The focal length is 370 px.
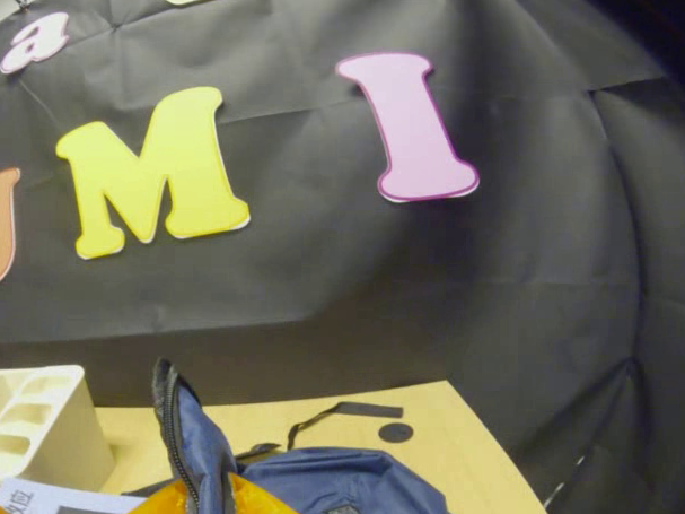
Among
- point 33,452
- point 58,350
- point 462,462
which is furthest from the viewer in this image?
point 58,350

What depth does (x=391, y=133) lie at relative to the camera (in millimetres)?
564

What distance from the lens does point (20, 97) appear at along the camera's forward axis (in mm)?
572

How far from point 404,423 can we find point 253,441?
0.814 ft

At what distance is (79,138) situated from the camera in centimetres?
57.6

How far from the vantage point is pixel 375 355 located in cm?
63.2

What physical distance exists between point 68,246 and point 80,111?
0.336 meters

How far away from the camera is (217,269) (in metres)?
0.584

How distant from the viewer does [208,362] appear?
590mm

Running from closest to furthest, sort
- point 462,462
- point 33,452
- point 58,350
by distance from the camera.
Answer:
point 33,452
point 462,462
point 58,350

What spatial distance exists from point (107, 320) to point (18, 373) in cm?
22.3

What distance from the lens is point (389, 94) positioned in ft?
1.839

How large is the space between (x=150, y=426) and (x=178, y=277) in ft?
1.018

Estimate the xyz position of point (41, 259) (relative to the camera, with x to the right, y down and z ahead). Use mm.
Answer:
(-597, -31, 576)

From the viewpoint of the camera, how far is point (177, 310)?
58.0 centimetres

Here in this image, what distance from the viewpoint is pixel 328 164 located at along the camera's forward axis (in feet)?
1.896

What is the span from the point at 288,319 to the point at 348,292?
10.9cm

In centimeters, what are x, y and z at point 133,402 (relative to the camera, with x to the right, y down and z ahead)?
(-40.2, 32.1, 59.0)

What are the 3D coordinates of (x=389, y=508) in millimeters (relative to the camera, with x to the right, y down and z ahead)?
(76, 276, 300)

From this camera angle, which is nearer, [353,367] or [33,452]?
[33,452]

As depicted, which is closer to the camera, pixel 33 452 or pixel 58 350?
pixel 33 452

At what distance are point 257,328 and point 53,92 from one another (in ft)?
2.440

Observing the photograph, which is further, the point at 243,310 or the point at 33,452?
the point at 243,310
